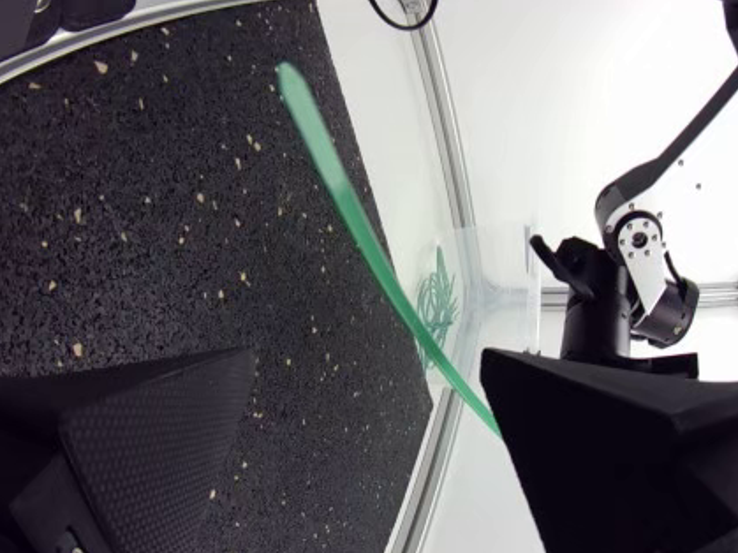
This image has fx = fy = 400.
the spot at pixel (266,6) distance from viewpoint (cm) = 24
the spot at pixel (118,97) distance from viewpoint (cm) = 15
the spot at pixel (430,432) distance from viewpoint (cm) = 67
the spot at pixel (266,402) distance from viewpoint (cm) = 26
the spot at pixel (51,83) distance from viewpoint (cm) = 11
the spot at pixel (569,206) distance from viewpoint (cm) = 73
